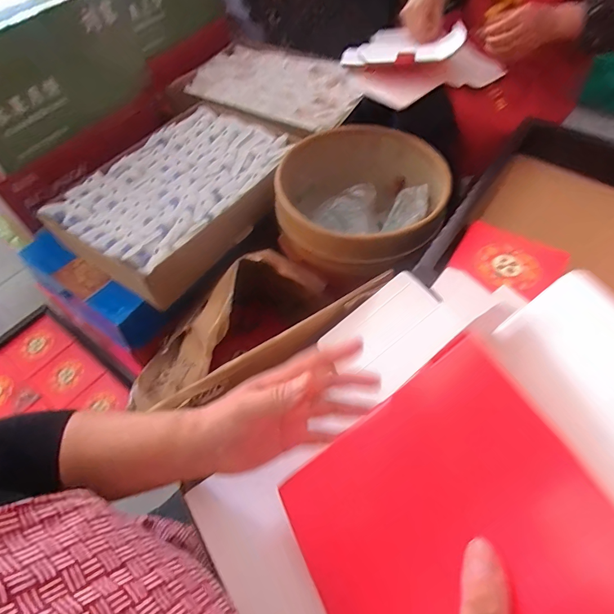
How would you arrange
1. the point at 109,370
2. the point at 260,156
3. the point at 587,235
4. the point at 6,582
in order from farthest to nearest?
the point at 109,370, the point at 260,156, the point at 587,235, the point at 6,582

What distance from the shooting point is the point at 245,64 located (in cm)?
107.9

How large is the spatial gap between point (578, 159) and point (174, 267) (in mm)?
767

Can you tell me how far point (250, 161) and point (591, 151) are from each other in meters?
0.643

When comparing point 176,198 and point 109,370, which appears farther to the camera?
point 109,370

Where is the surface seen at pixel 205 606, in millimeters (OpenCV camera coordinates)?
(-58, 171, 220)

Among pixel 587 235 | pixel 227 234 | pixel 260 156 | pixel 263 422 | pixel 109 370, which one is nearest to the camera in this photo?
pixel 263 422

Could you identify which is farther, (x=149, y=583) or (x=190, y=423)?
(x=190, y=423)

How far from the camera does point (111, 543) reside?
0.221 m

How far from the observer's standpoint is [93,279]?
75.1 centimetres

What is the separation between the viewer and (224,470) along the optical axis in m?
0.302

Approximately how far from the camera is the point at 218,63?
3.473 ft

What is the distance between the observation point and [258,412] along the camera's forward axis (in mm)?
267

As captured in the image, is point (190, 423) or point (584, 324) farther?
point (190, 423)

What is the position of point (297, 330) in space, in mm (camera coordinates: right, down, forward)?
(-10, 25, 403)

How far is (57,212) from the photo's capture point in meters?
0.758

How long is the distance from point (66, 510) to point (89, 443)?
8.3cm

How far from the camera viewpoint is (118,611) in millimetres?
187

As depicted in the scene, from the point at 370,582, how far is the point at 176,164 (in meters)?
0.815

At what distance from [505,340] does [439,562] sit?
132 mm

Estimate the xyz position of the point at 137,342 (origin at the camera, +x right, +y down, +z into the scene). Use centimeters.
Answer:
(-33.4, 6.9, 76.0)

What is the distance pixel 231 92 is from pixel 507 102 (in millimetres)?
692

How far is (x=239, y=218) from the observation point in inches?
29.31
